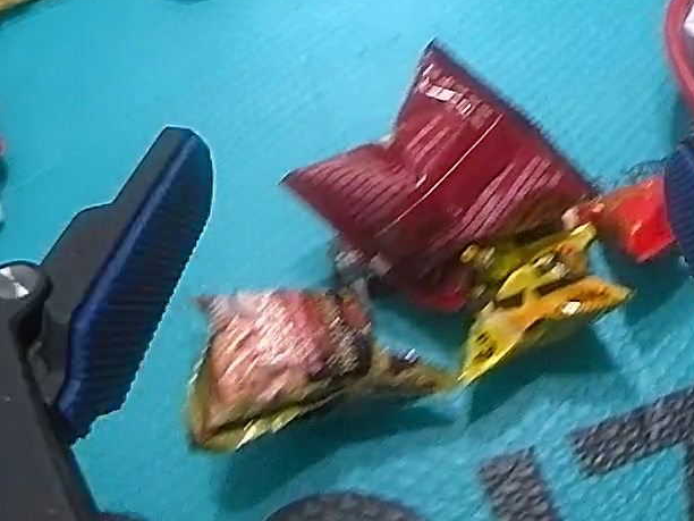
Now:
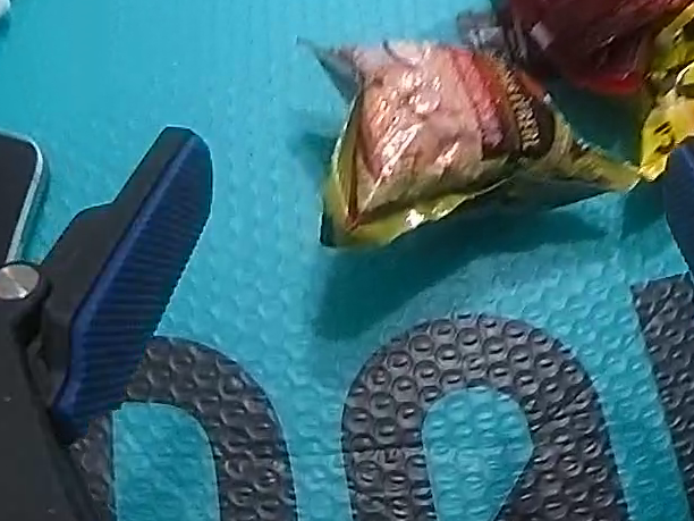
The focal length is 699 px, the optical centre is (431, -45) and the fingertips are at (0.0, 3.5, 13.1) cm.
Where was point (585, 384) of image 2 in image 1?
out of view
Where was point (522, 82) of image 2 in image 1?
[346, 316]
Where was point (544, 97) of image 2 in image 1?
[364, 327]
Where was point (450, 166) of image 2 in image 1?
[280, 391]
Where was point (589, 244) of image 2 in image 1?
[436, 431]
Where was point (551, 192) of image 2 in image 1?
[382, 399]
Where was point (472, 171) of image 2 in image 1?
[300, 393]
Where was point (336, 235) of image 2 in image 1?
[198, 444]
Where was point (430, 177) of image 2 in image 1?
[264, 400]
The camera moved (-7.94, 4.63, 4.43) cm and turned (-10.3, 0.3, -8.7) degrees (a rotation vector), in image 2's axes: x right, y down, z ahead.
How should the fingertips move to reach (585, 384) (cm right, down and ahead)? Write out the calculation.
Match in image 1: out of view, so can't triangulate
Depth by eye ≈ 18.9 cm
Right of the camera ≈ 4.9 cm
Down from the camera ≈ 13.7 cm
From the fingertips = (right, down, depth) − fingertips = (4.9, 13.7, 18.9) − (0.0, 3.5, 13.1) = (4.9, 10.2, 5.8) cm
Would the fingertips close on that exact spot? no
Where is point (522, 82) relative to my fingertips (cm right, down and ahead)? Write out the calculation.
Match in image 1: (346, 316)
Lens distortion: too large to triangulate
Depth by eye ≈ 21.5 cm
Right of the camera = (x − centre x) × depth / focal length = (522 − 431) × 21.5 / 699 = 2.8 cm
Down from the camera = (y − centre y) × depth / focal length = (82 − (-45)) × 21.5 / 699 = 3.9 cm
From the fingertips = (right, down, depth) − fingertips = (2.8, 3.9, 21.5) − (0.0, 3.5, 13.1) = (2.8, 0.4, 8.4) cm
Would the fingertips close on that exact spot? no
